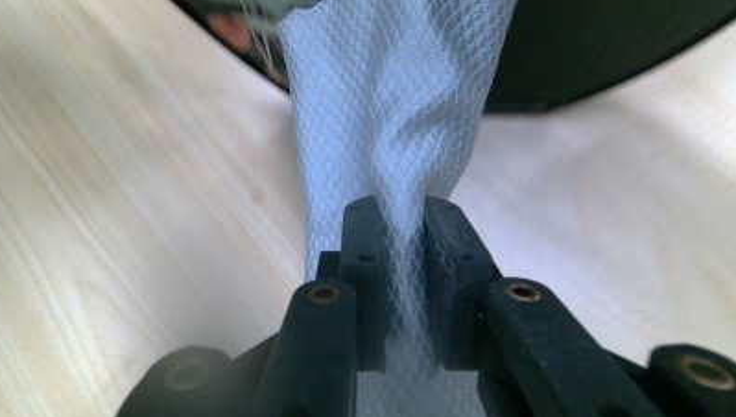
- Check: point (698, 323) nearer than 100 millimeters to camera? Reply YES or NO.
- NO
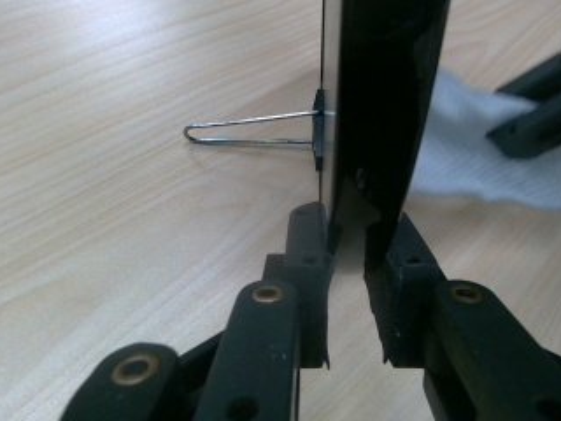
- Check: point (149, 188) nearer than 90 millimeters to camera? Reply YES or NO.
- NO
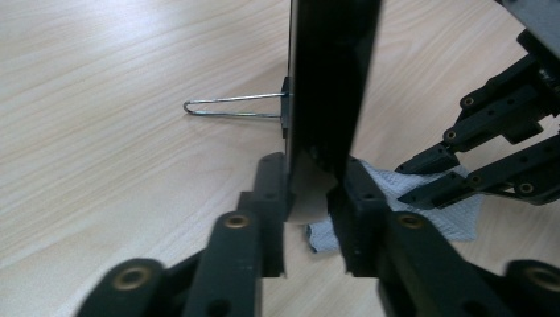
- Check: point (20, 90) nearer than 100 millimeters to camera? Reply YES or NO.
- NO
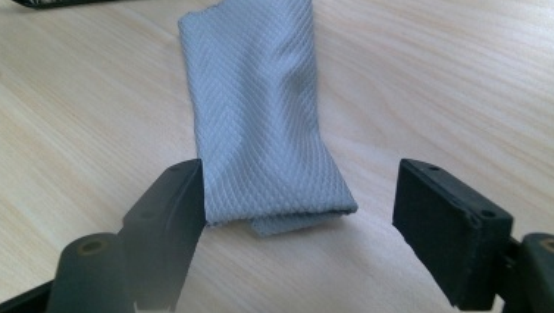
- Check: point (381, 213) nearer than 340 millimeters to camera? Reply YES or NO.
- YES
